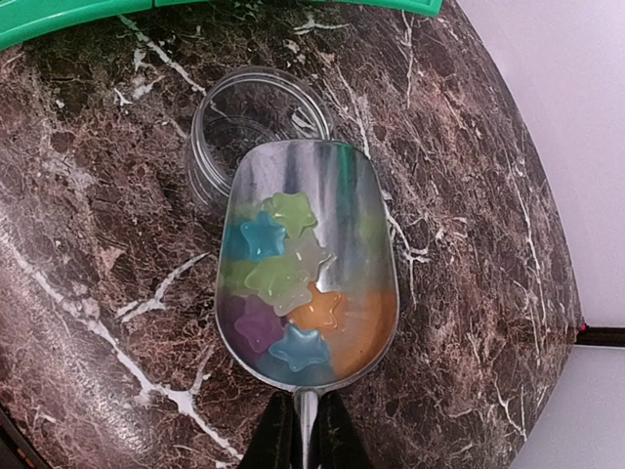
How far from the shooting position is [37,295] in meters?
0.159

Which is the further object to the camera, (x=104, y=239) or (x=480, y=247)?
(x=480, y=247)

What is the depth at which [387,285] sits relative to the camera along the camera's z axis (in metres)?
0.106

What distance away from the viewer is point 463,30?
1.326 feet

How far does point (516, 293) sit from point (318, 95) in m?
0.343

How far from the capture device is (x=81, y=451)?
0.154 metres

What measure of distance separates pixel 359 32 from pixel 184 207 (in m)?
0.252

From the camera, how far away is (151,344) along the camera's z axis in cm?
18.9

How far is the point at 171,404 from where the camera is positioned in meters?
0.188

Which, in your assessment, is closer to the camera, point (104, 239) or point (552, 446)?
point (104, 239)

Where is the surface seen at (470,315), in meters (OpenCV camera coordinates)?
(0.178, 0.085, 0.321)

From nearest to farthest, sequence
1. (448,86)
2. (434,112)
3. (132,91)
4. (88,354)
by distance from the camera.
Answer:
(88,354) < (132,91) < (434,112) < (448,86)

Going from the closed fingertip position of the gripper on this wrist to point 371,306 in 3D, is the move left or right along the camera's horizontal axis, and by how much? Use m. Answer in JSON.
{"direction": "right", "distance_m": 0.021}

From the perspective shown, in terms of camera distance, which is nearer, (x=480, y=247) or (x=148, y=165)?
(x=148, y=165)

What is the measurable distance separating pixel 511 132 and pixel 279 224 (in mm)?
461

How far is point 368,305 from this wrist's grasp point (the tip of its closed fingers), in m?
0.037

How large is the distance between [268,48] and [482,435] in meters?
0.480

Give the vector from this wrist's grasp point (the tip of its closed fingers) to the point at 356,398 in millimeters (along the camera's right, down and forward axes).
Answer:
(43, 81, 155)

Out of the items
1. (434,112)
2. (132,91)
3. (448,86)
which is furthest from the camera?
(448,86)

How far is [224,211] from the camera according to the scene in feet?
0.724

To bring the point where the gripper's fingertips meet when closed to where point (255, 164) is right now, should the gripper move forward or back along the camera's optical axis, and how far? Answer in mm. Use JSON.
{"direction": "forward", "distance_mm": 37}

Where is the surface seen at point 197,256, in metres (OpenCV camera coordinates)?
(-0.068, 0.014, 0.209)

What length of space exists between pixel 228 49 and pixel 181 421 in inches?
10.87

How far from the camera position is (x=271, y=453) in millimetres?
61

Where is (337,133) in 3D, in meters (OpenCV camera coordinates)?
(0.028, -0.085, 0.269)

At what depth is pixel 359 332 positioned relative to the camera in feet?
0.321

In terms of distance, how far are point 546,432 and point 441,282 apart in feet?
1.460
